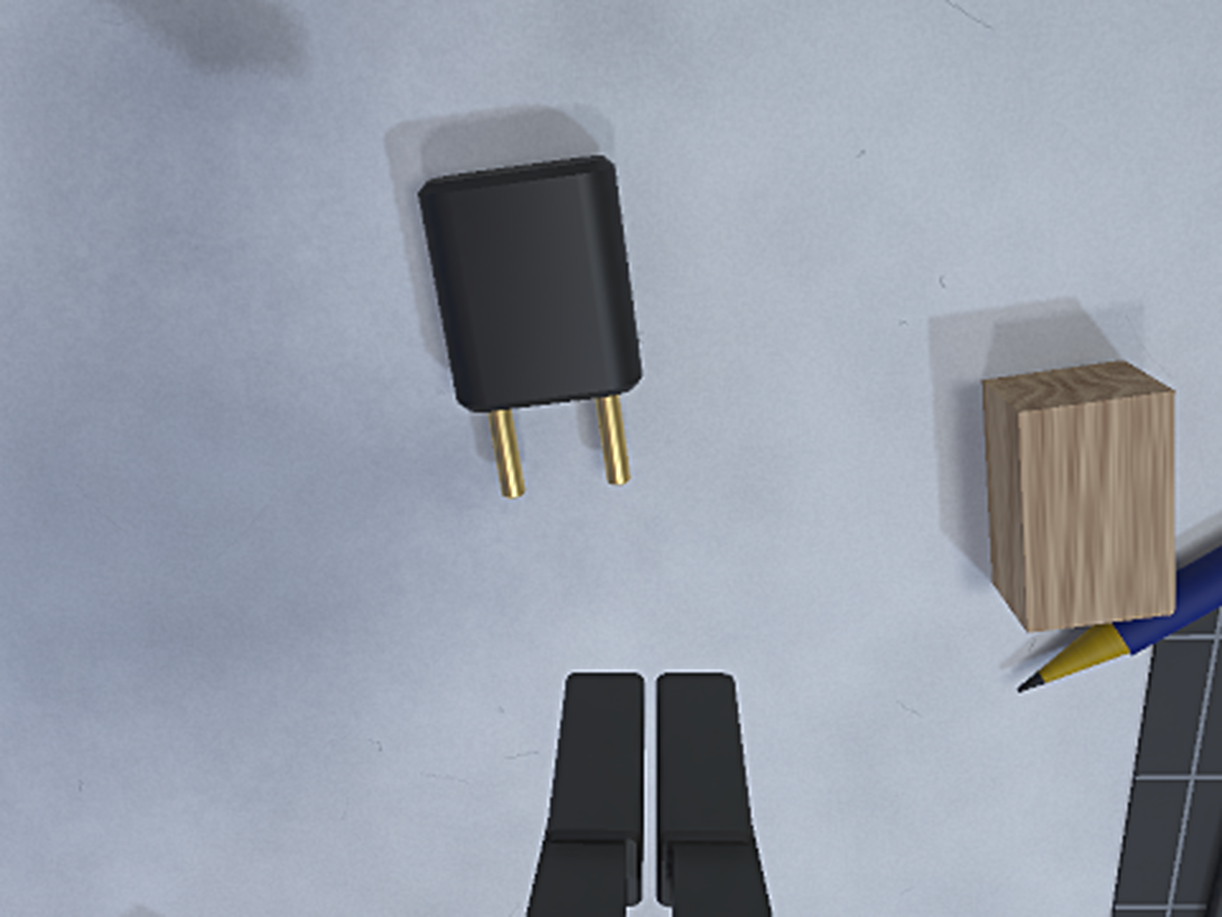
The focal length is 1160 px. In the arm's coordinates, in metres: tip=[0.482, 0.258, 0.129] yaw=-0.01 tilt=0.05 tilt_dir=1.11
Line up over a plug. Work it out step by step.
Plug: pixel (535, 296)
Spot straight below the gripper: (639, 406)
Offset right in the picture ≈ -0.017 m
Offset up in the picture ≈ 0.024 m
Picture right, in the arm's axes = (cos(yaw), sin(yaw)) = (cos(-0.01), sin(-0.01)) = (1.000, -0.010)
Picture up, in the arm's axes = (-sin(yaw), cos(yaw)) = (0.010, 1.000)
Move = offset right × picture right + offset up × picture up = -0.017 × (1.000, -0.010) + 0.024 × (0.010, 1.000) = (-0.017, 0.024) m
Goal = tip + move = (0.482, 0.258) + (-0.017, 0.024) = (0.465, 0.282) m
Distance to move = √((-0.017)² + 0.024²) = 0.029 m
Lined up before the move (within 0.02 m)? 0.029 ≥ 0.02, so no
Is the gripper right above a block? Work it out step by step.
Block: pixel (1080, 495)
Spot straight below the gripper: (639, 406)
Offset right in the picture ≈ 0.073 m
Offset up in the picture ≈ -0.009 m
Picture right, in the arm's axes = (cos(yaw), sin(yaw)) = (cos(-0.01), sin(-0.01)) = (1.000, -0.010)
Picture up, in the arm's axes = (-sin(yaw), cos(yaw)) = (0.010, 1.000)
Move = offset right × picture right + offset up × picture up = 0.073 × (1.000, -0.010) + (-0.009) × (0.010, 1.000) = (0.073, -0.010) m
Goal = tip + move = (0.482, 0.258) + (0.073, -0.010) = (0.555, 0.248) m
Distance to move = √(0.073² + (-0.010)²) = 0.074 m
Lined up (within 0.02 m)? 0.074 ≥ 0.02, so no
